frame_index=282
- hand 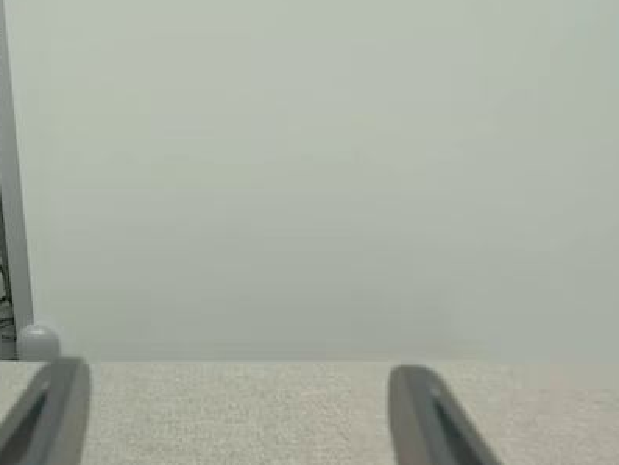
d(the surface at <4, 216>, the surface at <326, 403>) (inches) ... 16
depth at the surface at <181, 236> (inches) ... 27
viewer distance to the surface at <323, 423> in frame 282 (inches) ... 14
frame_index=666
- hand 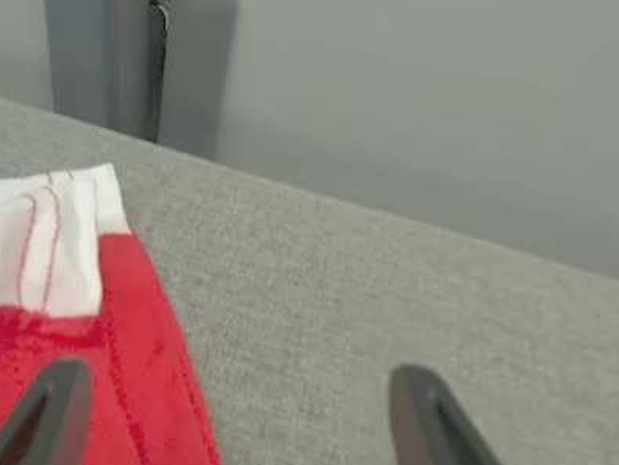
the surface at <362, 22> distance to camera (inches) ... 18
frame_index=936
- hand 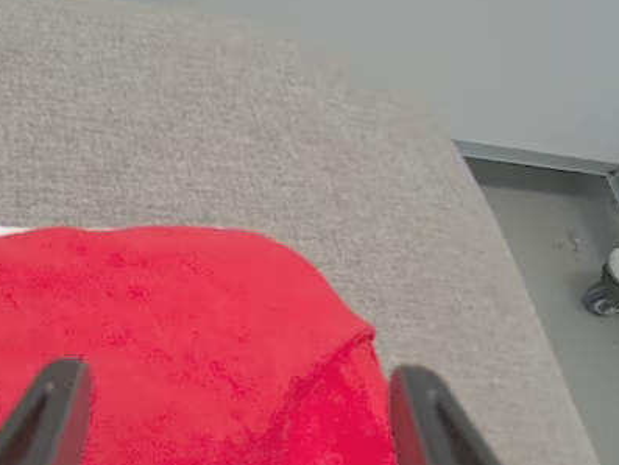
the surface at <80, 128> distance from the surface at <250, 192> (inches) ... 2
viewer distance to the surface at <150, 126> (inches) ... 9
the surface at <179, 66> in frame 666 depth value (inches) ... 19
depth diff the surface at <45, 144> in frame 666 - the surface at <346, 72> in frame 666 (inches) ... -11
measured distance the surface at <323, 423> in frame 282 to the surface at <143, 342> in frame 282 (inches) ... 15
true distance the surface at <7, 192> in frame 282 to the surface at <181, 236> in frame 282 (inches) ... 6
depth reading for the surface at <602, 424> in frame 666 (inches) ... 7
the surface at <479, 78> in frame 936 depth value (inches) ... 28
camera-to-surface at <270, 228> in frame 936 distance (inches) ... 9
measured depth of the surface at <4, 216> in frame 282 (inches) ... 26
